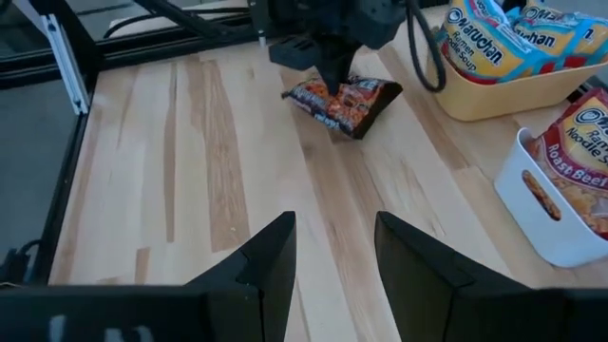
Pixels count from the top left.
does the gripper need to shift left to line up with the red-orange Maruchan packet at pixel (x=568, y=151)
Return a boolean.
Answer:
false
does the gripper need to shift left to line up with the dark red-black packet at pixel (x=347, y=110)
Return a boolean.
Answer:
false
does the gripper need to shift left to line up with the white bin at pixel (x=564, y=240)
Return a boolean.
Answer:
false
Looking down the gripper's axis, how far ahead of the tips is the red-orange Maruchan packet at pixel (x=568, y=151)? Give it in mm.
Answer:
180
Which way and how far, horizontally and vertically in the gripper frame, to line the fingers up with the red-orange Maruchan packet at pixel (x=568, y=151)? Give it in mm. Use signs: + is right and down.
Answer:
235, 26
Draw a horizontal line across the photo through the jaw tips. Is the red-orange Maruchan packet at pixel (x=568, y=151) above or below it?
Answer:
above
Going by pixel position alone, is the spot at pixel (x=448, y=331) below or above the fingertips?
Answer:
below
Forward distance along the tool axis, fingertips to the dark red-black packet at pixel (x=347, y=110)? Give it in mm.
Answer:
332
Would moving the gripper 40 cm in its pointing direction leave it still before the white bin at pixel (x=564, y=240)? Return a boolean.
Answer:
false
